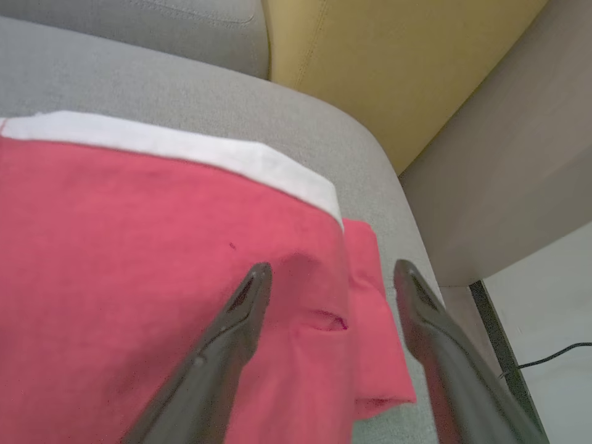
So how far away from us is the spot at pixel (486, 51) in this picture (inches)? Somewhere near 16.5 inches.
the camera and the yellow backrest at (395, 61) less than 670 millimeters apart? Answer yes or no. yes
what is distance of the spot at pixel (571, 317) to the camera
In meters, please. Roughly 0.548 meters from the viewpoint.
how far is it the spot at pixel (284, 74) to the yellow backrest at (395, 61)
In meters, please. Around 0.165 meters.
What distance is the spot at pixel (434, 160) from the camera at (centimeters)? Estimated at 56.8 centimeters.
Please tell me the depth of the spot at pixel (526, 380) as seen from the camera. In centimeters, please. The depth is 61.1 centimeters.
